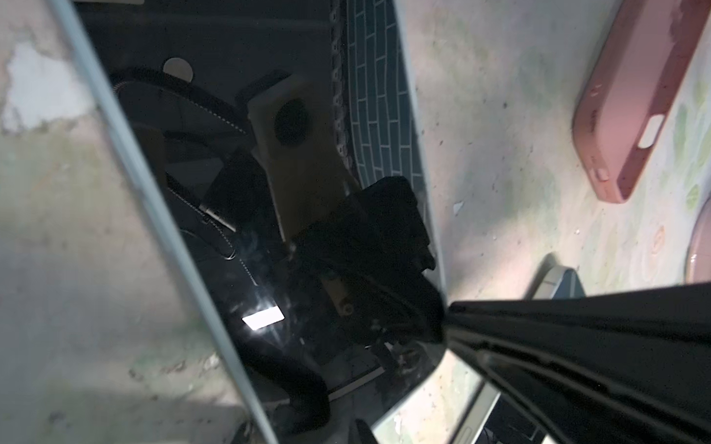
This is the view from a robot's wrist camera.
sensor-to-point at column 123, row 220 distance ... 64 millimeters
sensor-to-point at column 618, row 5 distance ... 202 millimeters
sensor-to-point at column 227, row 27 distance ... 74 millimeters
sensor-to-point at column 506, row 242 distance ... 165 millimeters
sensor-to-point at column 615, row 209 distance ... 246 millimeters
